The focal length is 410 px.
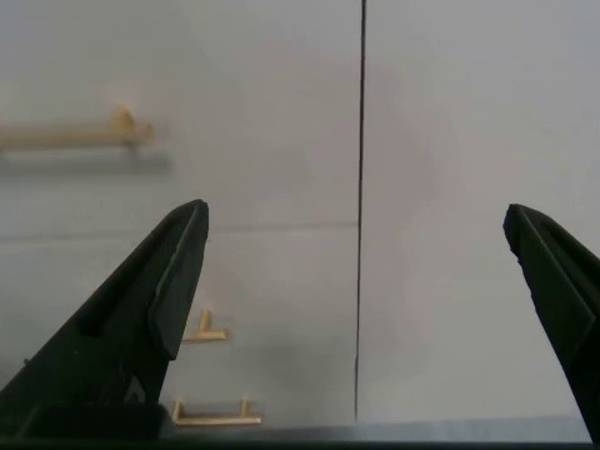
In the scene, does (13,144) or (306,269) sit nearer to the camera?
(13,144)

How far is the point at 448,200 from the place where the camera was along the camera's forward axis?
341mm

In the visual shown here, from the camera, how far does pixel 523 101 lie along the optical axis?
0.274m

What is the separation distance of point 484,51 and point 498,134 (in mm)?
68

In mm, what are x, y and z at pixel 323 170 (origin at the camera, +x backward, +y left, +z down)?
(-318, -18, -43)

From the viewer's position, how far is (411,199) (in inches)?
13.41

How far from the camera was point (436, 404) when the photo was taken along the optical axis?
0.690m

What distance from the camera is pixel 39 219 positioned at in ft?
1.149

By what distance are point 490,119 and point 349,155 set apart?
10.6 centimetres

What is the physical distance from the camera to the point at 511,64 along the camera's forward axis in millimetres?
254

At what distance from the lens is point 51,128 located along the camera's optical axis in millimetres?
287

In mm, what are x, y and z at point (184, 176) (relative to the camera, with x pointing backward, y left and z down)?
(-321, 89, -37)

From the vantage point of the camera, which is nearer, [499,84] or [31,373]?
[31,373]

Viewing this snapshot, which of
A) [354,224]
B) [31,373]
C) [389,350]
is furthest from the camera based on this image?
[389,350]

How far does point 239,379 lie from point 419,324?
0.270 metres

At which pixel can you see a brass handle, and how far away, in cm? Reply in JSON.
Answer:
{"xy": [44, 131], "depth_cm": 29.0}

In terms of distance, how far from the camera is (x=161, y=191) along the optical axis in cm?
33.1

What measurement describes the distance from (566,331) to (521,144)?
0.831ft
